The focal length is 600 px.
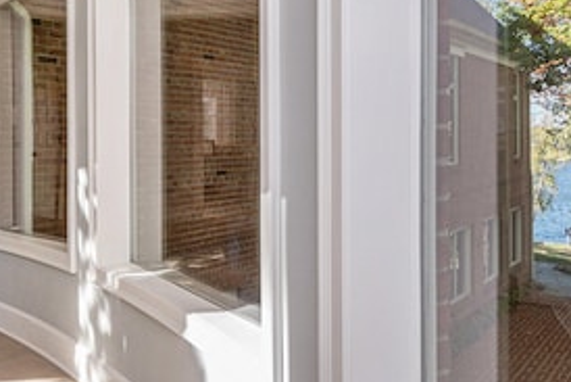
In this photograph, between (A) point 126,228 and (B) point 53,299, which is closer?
(A) point 126,228

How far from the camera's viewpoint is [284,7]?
4.66 ft

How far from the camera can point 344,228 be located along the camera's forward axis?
4.16ft

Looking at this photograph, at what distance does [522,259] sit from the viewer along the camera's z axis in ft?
4.02

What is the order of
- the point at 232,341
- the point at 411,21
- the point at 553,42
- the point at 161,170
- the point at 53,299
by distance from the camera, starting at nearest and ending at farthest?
1. the point at 553,42
2. the point at 411,21
3. the point at 232,341
4. the point at 161,170
5. the point at 53,299

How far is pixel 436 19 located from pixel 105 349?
2.11 m

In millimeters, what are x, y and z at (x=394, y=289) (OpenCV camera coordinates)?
(219, 200, 1337)

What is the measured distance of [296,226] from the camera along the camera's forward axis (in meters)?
1.44

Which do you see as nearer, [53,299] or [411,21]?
[411,21]

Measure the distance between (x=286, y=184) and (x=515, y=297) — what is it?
53 cm

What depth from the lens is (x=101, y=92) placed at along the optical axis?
2568 millimetres

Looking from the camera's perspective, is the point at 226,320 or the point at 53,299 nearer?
the point at 226,320

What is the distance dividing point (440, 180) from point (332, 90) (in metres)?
0.31

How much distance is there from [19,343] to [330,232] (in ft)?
9.35

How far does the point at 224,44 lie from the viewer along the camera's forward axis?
2146 millimetres

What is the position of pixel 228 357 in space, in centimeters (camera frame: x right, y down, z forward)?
(-18, 49, 181)

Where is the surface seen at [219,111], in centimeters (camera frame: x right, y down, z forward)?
(-25, -29, 216)

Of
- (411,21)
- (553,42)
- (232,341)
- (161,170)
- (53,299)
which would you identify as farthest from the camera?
(53,299)

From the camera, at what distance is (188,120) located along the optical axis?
2.34 m

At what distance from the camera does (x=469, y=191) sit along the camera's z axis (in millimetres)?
1307

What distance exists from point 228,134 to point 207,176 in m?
0.24

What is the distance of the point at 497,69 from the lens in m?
1.22

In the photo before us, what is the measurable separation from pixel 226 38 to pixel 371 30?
100 centimetres
